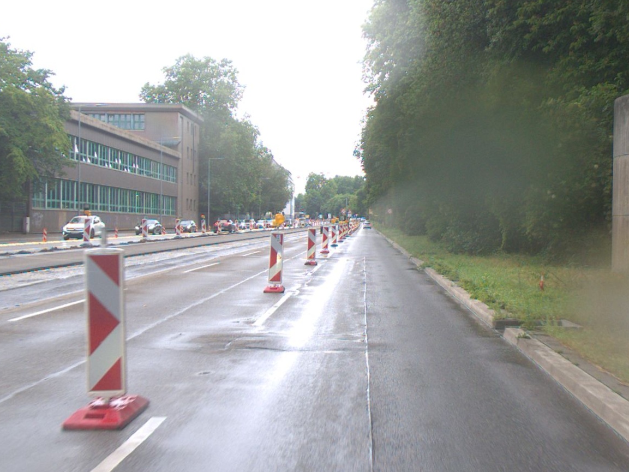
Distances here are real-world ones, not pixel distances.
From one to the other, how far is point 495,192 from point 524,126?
81.9 inches

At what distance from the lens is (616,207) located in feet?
76.1

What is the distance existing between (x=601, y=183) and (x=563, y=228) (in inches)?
67.2

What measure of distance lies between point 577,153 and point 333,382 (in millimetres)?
18638

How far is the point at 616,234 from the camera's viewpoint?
76.1 ft

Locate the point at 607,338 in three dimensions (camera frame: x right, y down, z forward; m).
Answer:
(3.57, 1.19, 10.50)

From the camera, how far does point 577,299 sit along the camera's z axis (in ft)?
48.4

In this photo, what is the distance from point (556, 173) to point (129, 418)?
19.6 m

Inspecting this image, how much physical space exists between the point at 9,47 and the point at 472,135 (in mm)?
44891

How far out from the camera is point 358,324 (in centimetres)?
1312

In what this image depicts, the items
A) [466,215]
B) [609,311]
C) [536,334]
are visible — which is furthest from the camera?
[466,215]

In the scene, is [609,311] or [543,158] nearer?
[609,311]

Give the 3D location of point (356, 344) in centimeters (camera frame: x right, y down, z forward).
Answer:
(53, 128, 1092)

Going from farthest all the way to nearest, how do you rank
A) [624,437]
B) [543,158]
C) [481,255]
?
1. [481,255]
2. [543,158]
3. [624,437]

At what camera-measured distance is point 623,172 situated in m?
22.5

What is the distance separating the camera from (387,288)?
65.5 ft

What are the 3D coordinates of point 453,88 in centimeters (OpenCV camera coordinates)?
(552, -557, 3449)

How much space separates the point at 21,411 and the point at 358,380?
306 centimetres

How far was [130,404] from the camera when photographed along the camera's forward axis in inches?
274

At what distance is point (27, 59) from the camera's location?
219ft

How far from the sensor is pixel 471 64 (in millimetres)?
34592

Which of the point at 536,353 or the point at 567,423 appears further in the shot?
the point at 536,353

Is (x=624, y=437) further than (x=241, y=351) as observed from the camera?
No
